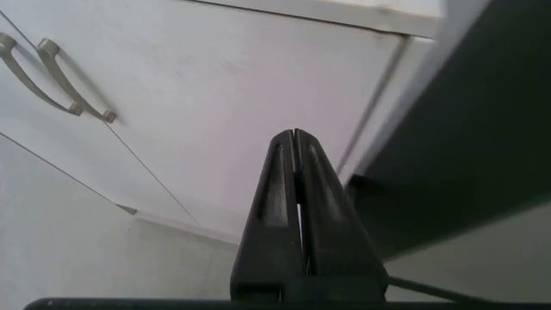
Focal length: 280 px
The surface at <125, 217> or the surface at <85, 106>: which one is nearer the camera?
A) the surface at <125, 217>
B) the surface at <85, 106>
B
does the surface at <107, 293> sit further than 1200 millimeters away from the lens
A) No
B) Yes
A
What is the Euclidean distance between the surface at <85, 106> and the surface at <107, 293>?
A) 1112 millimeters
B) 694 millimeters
B
